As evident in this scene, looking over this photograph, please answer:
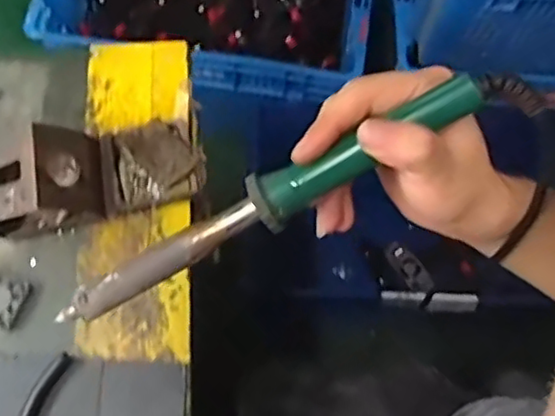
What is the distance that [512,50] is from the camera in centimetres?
103.4

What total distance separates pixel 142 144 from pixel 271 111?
2.153 ft

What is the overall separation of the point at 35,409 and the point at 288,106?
79.7 centimetres

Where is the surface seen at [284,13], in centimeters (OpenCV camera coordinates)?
(1.3, -36.6, 122.0)

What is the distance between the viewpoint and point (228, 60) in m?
1.113

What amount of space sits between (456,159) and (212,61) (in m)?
0.839

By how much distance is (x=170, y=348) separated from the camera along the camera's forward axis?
1.658 feet

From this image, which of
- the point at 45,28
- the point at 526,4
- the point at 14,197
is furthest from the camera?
the point at 45,28

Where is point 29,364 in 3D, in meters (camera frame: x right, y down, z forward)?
(-0.191, 0.120, 0.496)

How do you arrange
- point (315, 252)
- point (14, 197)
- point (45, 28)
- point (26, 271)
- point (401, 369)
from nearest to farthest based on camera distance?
point (14, 197) → point (26, 271) → point (401, 369) → point (45, 28) → point (315, 252)

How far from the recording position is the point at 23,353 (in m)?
0.497

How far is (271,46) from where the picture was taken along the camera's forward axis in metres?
1.225

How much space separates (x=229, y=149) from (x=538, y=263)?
0.817m

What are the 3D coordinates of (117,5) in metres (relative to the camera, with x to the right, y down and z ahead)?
(-0.312, -0.394, 1.257)

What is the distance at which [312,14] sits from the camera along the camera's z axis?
1244 mm

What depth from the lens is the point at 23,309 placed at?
20.04 inches

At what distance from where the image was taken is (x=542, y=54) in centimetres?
104.8

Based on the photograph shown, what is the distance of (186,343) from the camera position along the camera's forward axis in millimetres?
506

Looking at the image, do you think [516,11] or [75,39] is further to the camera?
[75,39]

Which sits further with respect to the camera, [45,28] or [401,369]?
[45,28]

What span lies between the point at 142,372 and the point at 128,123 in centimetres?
21.7

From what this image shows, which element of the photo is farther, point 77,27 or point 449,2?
point 77,27

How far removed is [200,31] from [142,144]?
71.4 centimetres
